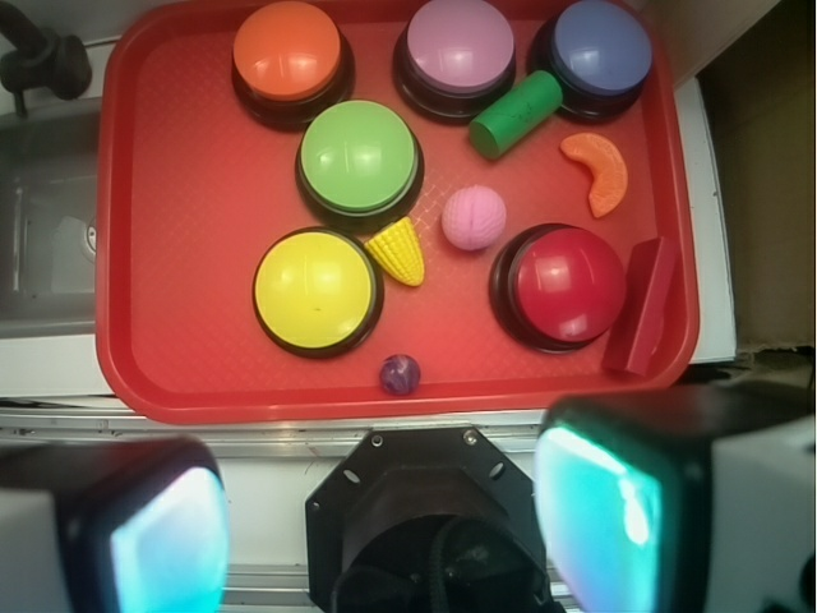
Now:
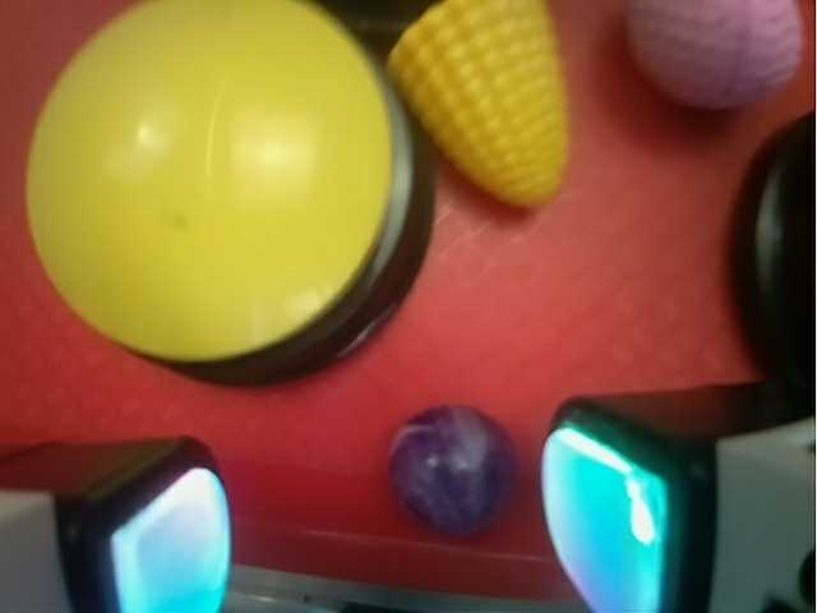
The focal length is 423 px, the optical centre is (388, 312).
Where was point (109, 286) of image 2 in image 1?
[294, 329]
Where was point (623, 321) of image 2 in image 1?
[453, 319]
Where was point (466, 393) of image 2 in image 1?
[402, 351]
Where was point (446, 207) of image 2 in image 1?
[388, 287]
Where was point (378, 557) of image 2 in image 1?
[379, 407]
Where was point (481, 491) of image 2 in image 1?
[408, 375]
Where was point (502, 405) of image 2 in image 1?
[415, 354]
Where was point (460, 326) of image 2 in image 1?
[397, 328]
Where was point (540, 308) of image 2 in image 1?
[424, 318]
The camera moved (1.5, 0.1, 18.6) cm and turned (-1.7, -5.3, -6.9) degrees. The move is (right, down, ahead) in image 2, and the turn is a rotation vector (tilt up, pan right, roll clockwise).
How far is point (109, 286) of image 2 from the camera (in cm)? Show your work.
Match in image 1: (294, 329)
Lens distortion: too large to triangulate
Estimated depth ≈ 7.0 cm
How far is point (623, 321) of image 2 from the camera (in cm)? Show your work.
Match in image 1: (453, 319)
Lens distortion: small
Without the rotation = (453, 319) rotated by (1.7, 5.3, 6.9) degrees = (493, 317)
Disparity in x = 493 − 623 = -130 px
Pixels from centre = 493 − 388 = 105 px
Depth = (focal length × move right − pixels from centre × move ahead) / disparity = (423 × 1.5 − 105 × 18.6) / (-130) = (634.5 − 1953) / (-130) = -1318.5 / (-130) = 10.1 cm
